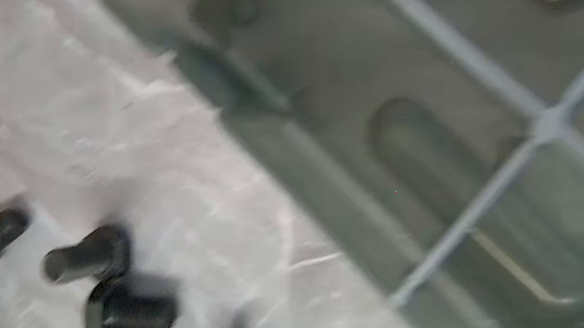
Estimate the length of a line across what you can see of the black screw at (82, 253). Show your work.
Actual span: about 3.3 cm
Edges: (45, 256), (129, 251)
Span in the image = sqrt((129 - 45)^2 + (256 - 251)^2) = 84 px
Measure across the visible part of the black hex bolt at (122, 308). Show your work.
Actual span: about 3.7 cm
Edges: (84, 314), (176, 301)
Span in the image = sqrt((176 - 84)^2 + (314 - 301)^2) = 93 px
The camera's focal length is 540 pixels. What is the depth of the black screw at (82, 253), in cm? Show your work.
Distance from the camera = focal length * actual span / span in the image = 540 * 3.3 / 84 = 21.2 cm
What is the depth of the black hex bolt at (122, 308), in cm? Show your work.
Distance from the camera = focal length * actual span / span in the image = 540 * 3.7 / 93 = 21.5 cm
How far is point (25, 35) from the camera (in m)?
0.267
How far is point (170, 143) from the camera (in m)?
0.238
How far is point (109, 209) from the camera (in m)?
0.248
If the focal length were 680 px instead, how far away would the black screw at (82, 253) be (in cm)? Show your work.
Distance from the camera = focal length * actual span / span in the image = 680 * 3.3 / 84 = 26.7 cm
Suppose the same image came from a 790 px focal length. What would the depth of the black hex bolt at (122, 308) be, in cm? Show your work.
Distance from the camera = focal length * actual span / span in the image = 790 * 3.7 / 93 = 31.4 cm
